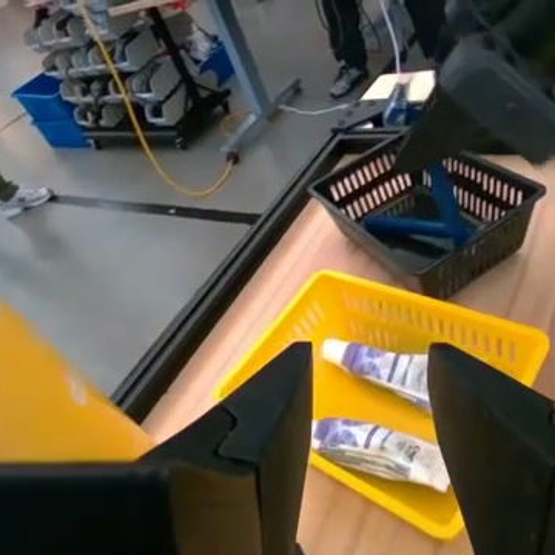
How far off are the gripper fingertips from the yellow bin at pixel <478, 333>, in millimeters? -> About 180 mm from the yellow bin at pixel <478, 333>.
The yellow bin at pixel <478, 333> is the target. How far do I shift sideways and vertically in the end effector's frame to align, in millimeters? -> To center the yellow bin at pixel <478, 333> on the tool axis, the gripper moves 72 mm to the right and 65 mm down.
